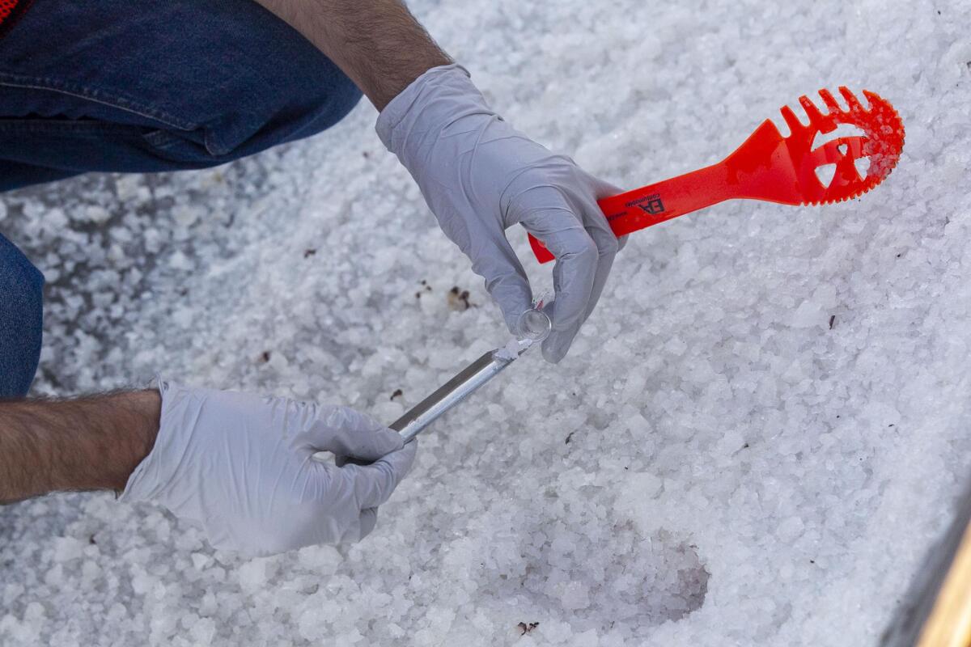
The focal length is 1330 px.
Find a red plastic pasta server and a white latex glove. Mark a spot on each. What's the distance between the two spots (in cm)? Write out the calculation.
Red plastic pasta server: pixel (773, 166), depth: about 91.1 cm
White latex glove: pixel (502, 196), depth: about 96.0 cm
Gap across the image: about 18.6 cm
Depth gap = 96.0 - 91.1 = 4.9 cm
Distance = sqrt(gap across the image^2 + depth gap^2) = sqrt(18.6^2 + 4.9^2) = 19.2 cm
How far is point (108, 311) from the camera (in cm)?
120.6
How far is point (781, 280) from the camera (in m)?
1.014
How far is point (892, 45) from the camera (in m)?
1.051
